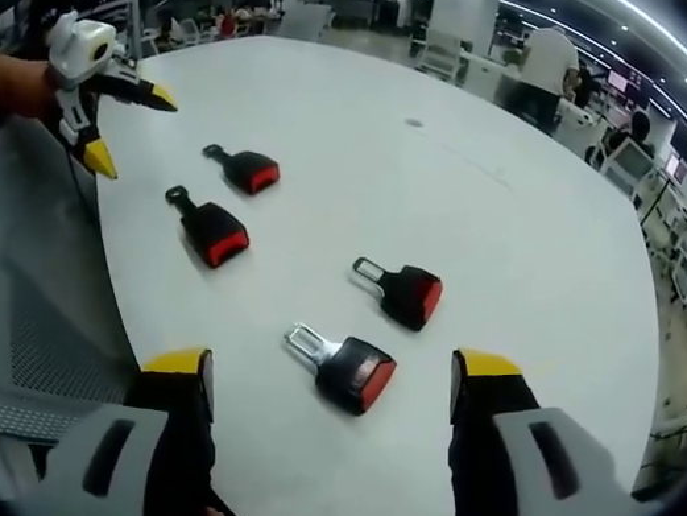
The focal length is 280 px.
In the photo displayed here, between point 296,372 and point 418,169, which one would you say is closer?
point 296,372

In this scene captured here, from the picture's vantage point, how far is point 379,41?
3.538 meters

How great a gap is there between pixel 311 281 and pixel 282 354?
84 mm

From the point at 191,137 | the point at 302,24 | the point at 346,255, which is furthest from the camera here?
the point at 302,24

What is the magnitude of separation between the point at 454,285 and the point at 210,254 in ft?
0.884

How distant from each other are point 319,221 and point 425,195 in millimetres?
184

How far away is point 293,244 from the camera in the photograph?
31.3 cm

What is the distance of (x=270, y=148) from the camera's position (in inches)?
17.04

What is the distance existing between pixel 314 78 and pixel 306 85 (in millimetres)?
80

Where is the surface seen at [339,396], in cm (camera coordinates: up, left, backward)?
(-10.7, 0.1, -19.7)

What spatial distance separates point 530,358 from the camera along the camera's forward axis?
0.830ft

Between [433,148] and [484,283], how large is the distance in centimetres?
35.1

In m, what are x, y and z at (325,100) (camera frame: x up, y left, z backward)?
(0.373, 0.039, -0.592)

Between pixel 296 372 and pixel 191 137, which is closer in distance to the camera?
pixel 296 372

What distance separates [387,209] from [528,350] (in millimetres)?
264

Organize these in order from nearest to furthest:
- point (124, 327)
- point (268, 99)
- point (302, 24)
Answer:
point (124, 327)
point (268, 99)
point (302, 24)

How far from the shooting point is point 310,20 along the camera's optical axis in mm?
1161

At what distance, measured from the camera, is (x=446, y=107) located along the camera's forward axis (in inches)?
29.35

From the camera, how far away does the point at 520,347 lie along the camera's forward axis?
26.2 cm

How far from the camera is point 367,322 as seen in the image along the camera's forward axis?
26.3 centimetres

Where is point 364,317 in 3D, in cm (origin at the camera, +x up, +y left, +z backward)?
(-5.7, -2.1, -26.6)

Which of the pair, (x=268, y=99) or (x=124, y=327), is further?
(x=268, y=99)

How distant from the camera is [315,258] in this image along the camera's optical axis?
305 mm
